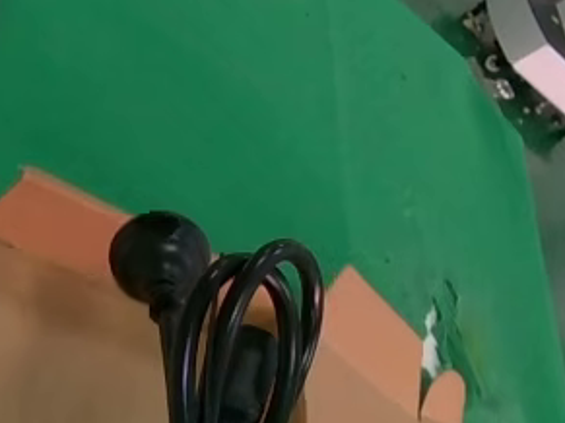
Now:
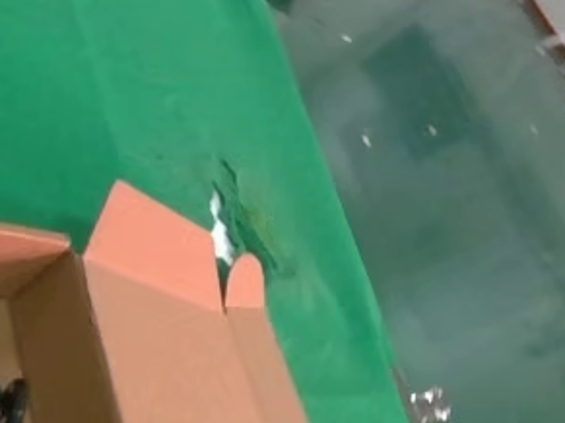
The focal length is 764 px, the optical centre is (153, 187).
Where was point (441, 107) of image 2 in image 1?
out of view
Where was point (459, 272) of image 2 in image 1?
out of view
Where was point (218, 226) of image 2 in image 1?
[429, 338]
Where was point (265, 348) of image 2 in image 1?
out of view
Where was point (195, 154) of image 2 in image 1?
[421, 266]
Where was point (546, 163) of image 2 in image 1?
out of view
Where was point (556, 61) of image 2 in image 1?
out of view
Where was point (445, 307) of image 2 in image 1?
out of view
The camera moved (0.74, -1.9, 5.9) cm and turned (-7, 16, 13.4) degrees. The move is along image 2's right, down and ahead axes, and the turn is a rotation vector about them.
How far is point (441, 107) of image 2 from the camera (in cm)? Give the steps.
In image 1: out of view, so can't triangulate
Depth ≈ 419.1 cm
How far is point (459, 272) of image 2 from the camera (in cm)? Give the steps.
In image 1: out of view, so can't triangulate
Depth ≈ 318.2 cm
